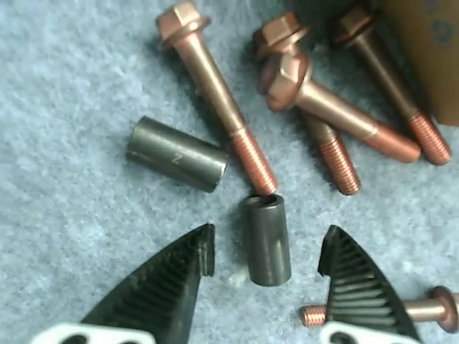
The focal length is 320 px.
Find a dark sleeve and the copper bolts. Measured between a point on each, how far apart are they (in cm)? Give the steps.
Dark sleeve: at (267, 229), depth ≈ 12.2 cm
Copper bolts: at (216, 94), depth ≈ 11.4 cm
Offset across the image ≈ 5.3 cm
Depth offset = 12.2 - 11.4 = 0.8 cm
Straight-line distance = √(offset across the image² + depth offset²) = √(5.3² + 0.8²) = 5.4 cm
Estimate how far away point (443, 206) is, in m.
0.145
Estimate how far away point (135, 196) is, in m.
0.129
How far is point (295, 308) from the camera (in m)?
0.150
